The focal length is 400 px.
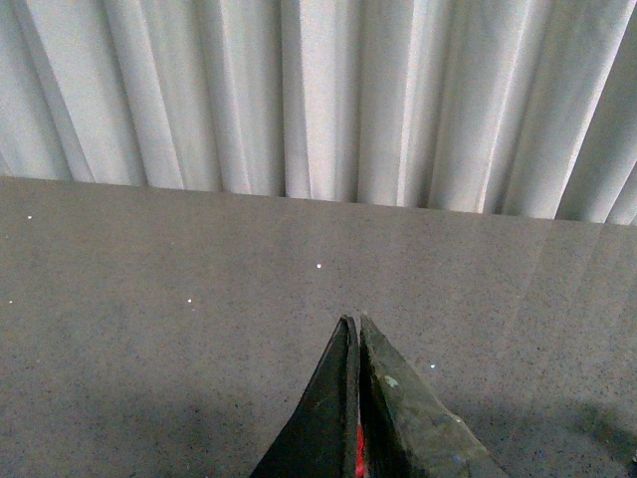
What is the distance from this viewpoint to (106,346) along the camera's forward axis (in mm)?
425

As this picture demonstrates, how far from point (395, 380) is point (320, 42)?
59.4cm

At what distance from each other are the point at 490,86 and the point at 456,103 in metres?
0.05

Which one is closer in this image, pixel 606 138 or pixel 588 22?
pixel 588 22

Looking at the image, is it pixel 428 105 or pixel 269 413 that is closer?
pixel 269 413

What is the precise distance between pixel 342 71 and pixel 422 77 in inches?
4.89

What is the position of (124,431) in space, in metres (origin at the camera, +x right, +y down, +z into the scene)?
(-0.165, 0.160, 0.337)

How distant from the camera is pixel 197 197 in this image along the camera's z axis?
2.514ft

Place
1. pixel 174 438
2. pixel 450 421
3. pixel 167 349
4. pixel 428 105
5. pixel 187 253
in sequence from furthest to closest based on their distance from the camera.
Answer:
pixel 428 105 > pixel 187 253 > pixel 167 349 > pixel 174 438 > pixel 450 421

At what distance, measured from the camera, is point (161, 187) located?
31.40 inches

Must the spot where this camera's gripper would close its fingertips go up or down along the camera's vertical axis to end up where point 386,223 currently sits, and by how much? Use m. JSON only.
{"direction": "up", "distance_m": 0.058}

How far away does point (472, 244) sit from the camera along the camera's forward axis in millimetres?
618

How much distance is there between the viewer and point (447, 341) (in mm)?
432

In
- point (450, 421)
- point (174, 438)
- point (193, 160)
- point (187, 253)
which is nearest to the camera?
point (450, 421)

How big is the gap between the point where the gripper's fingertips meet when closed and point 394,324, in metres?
0.37

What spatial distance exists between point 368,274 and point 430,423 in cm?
48.2

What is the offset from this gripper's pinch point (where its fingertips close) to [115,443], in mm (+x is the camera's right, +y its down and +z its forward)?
(-178, 144, 226)

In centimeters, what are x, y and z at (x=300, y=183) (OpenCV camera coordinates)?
(-3.3, -11.1, 72.1)

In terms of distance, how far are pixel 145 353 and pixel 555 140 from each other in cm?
63.9

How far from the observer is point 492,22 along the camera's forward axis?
52.5 centimetres

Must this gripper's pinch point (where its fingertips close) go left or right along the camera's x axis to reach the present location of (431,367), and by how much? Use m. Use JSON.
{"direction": "right", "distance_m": 0.105}

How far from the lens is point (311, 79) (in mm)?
598

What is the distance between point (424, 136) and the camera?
0.68 m

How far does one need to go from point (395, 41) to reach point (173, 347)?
1.632ft

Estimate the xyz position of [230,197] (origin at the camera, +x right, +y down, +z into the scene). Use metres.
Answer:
(-0.169, -0.091, 0.767)

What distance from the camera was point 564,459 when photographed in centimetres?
31.6

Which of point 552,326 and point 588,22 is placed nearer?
point 552,326
